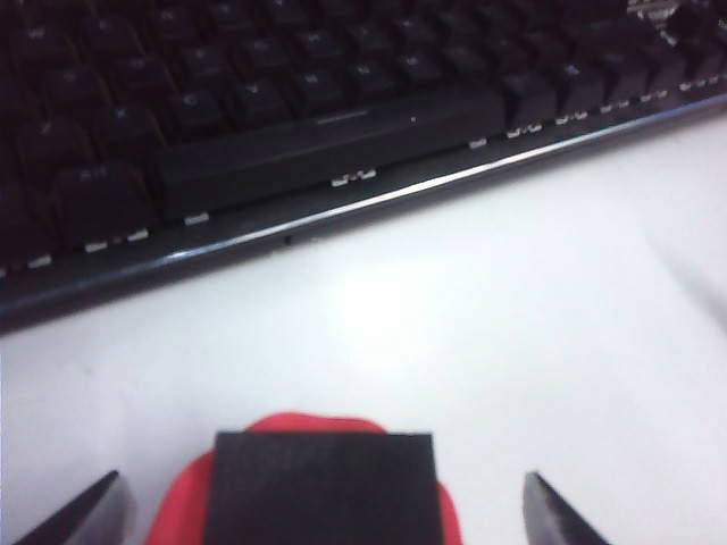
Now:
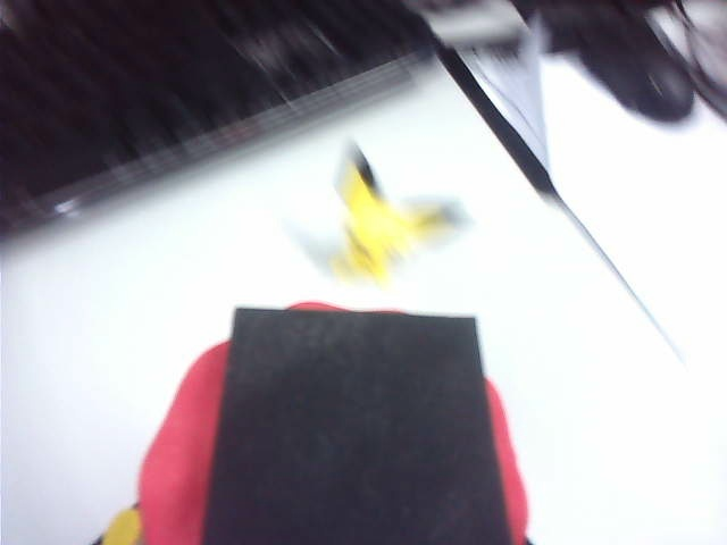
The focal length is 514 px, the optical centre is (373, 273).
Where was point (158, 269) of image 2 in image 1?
[515, 313]
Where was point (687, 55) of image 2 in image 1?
out of view
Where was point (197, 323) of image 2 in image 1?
[591, 420]
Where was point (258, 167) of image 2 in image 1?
[617, 178]
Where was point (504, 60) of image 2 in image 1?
out of view
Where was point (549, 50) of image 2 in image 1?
out of view
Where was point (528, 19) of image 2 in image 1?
out of view
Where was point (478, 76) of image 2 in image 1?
out of view
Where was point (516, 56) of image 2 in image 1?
out of view
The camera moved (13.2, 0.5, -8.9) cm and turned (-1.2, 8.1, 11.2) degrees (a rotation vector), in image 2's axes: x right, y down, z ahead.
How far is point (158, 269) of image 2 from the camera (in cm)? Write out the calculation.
Match in image 1: (515, 313)
Lens distortion: small
Without the rotation = (515, 313) rotated by (1.2, -8.1, -11.2) degrees = (443, 281)
Parallax in x = 443 - 158 = 285 px
Pixels from centre = 443 - 373 = 70 px
Depth = (focal length * move right - pixels from centre * move ahead) / parallax = (514 * 13.2 - 70 * (-8.9)) / 285 = (6784.8 - (-623)) / 285 = 7407.8 / 285 = 26.0 cm
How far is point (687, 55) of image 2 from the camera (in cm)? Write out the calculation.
Match in image 1: out of view, so can't triangulate
Depth by eye ~ 48.7 cm
